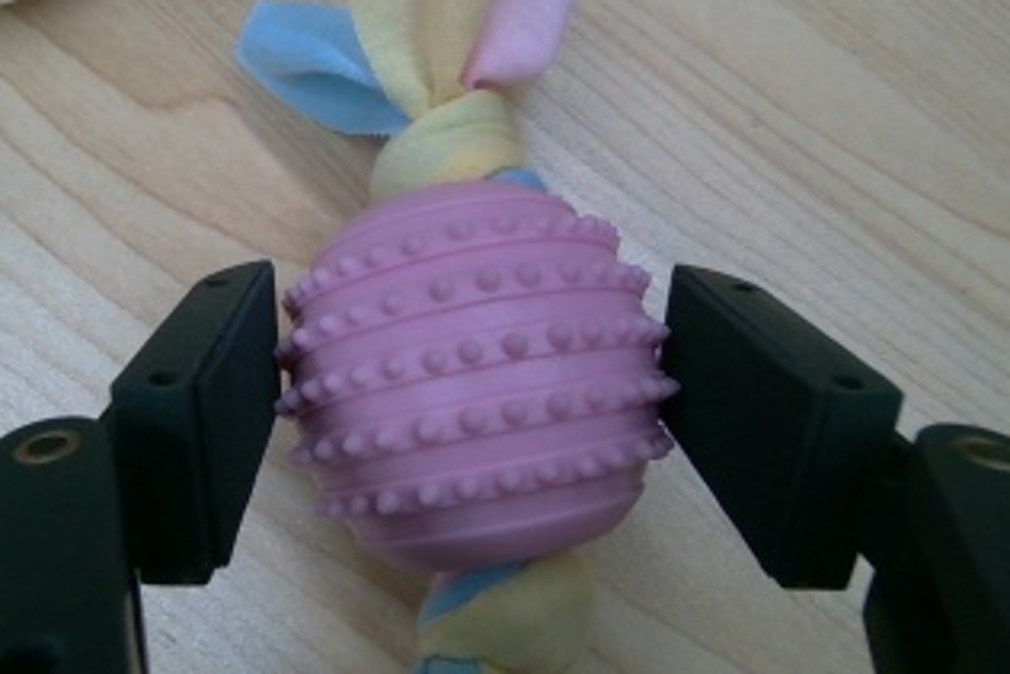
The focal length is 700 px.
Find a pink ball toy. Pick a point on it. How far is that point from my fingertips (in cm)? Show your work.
Where the fingertips would meet: pixel (469, 330), depth ≈ 11.2 cm
Pink ball toy: pixel (474, 394), depth ≈ 7.2 cm
Forward = object depth − fingertip depth = 7.2 − 11.2 = -4.0 cm
Right of the fingertips ≈ -0.3 cm
Down from the fingertips ≈ 0.4 cm
Straight-line distance = √(forward² + right² + down²) = √((-4.0)² + (-0.3)² + 0.4²) = 4.0 cm
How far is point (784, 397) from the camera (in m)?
0.071
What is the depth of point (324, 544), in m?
0.127
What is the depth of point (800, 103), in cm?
14.7
